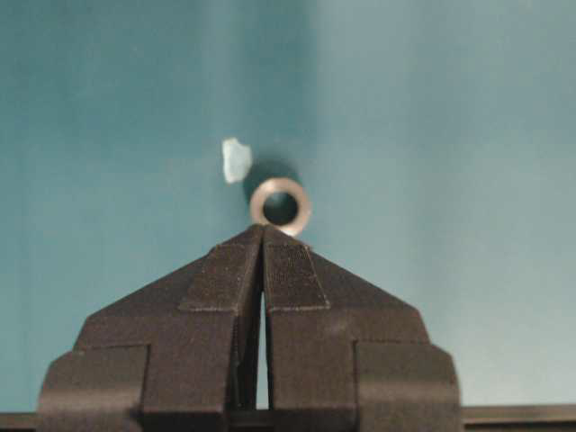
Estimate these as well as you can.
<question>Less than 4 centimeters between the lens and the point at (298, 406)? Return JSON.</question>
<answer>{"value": false}</answer>
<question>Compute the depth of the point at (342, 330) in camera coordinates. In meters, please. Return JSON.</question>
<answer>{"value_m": 0.077}</answer>
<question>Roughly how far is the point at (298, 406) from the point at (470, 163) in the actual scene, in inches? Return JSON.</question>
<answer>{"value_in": 6.9}</answer>
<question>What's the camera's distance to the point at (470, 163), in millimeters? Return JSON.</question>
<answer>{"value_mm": 222}</answer>
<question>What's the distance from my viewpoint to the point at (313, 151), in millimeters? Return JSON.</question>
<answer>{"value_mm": 219}</answer>
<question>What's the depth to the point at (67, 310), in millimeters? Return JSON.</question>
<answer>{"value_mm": 224}</answer>
